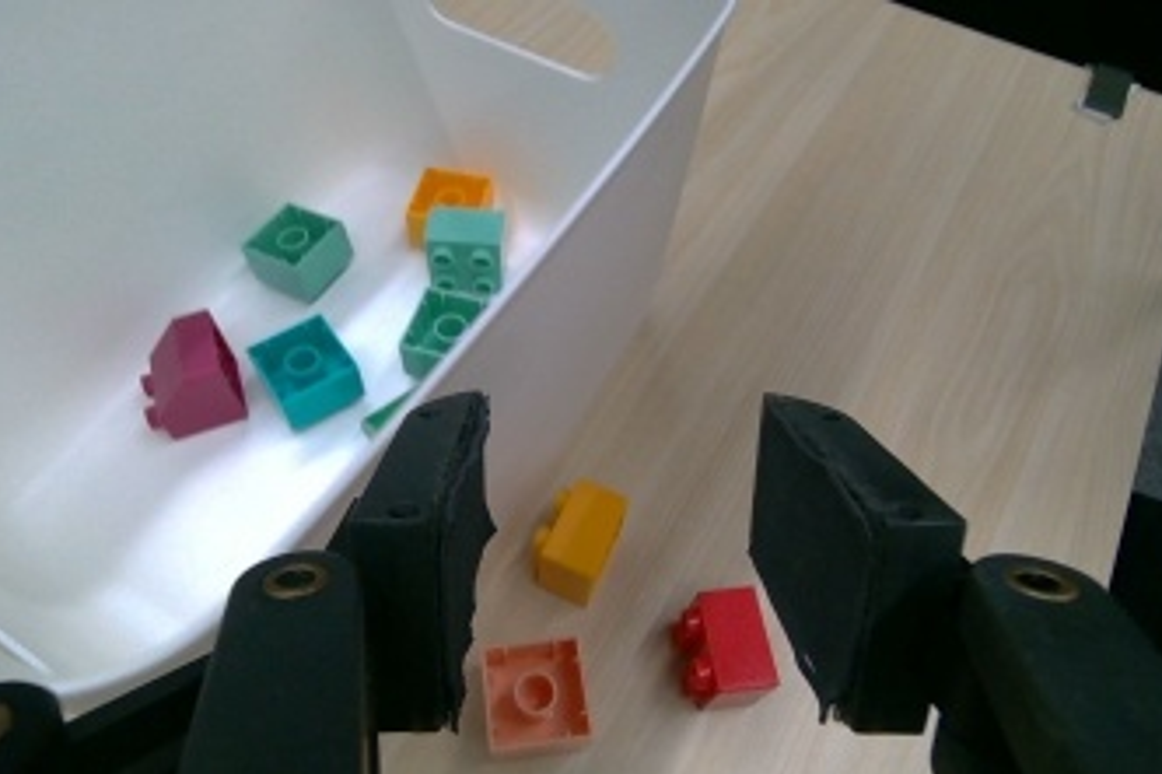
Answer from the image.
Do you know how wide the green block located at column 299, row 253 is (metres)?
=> Approx. 0.038 metres
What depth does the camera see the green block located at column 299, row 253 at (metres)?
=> Approx. 0.317 metres
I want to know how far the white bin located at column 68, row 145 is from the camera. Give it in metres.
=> Approx. 0.244 metres
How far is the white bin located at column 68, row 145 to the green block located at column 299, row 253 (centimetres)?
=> Approx. 9.1 centimetres
